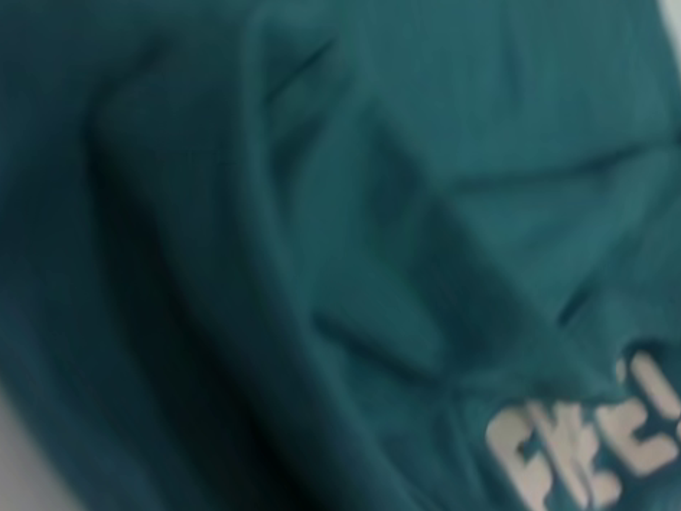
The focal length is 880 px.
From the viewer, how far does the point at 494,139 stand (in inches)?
15.90

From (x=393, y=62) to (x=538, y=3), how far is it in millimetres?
150

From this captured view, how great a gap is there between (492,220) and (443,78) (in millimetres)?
65

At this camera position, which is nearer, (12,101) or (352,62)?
(12,101)

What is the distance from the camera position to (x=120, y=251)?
235mm

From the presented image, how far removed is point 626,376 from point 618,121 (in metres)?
0.15

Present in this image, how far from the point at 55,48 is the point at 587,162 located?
1.059ft

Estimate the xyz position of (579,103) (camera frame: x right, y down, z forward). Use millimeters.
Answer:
(130, -83, 480)

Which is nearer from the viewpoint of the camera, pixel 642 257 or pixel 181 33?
pixel 181 33

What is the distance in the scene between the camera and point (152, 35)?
0.25 m

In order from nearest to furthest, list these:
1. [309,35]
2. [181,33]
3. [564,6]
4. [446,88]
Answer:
[181,33] → [309,35] → [446,88] → [564,6]

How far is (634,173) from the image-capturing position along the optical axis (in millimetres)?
500

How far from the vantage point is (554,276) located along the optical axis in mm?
410

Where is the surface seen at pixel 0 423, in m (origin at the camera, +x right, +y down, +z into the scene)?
(-0.077, 0.038, 0.201)

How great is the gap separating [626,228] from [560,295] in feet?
0.30

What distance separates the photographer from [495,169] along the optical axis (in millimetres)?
400

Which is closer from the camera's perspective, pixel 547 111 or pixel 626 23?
pixel 547 111

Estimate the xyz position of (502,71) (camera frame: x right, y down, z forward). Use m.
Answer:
(0.078, -0.089, 0.423)

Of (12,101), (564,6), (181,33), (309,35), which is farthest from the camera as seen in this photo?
(564,6)

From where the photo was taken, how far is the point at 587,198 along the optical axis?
457 mm

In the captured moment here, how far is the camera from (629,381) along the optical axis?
0.46 m

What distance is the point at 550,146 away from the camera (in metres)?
0.44

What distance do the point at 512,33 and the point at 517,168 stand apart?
0.07m
